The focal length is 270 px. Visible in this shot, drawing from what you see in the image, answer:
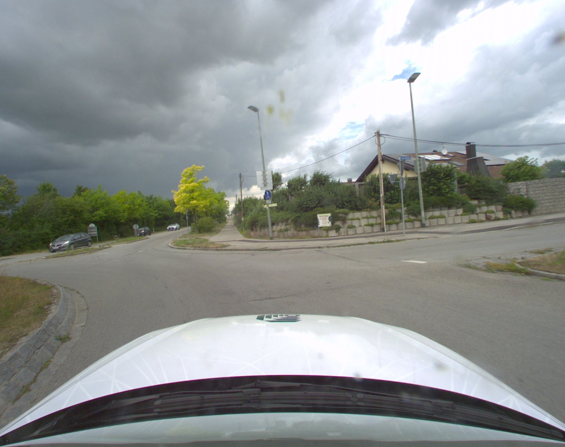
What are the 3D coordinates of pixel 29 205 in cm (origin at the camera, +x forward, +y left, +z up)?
(2717, 2667, 187)

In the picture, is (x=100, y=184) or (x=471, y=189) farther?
(x=100, y=184)

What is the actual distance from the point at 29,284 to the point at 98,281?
56.9 inches

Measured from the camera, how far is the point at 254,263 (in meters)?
8.88

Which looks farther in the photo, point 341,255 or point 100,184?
point 100,184

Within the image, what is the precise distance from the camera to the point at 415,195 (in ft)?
54.2

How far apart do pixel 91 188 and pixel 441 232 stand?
42241 mm

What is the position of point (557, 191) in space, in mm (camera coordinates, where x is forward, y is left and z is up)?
(16764, -16884, 1980)

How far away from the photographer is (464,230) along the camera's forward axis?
13.1m

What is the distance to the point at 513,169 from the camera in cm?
1706

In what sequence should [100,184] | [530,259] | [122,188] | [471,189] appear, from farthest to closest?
[122,188] > [100,184] > [471,189] > [530,259]

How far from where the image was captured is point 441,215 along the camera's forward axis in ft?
50.2

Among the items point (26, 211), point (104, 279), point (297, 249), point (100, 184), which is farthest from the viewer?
point (100, 184)

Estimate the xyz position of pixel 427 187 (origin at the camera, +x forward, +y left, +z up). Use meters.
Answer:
(16.12, -8.66, 2.16)

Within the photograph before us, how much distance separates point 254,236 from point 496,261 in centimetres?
1461

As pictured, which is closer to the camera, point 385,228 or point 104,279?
point 104,279

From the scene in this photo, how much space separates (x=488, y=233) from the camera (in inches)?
459

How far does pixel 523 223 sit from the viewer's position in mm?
13455

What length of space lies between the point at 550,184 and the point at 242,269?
1992 cm

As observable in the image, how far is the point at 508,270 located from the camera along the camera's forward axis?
5768mm

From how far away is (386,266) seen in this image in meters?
6.96

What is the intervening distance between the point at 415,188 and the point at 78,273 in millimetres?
17277

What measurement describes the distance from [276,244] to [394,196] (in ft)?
25.5
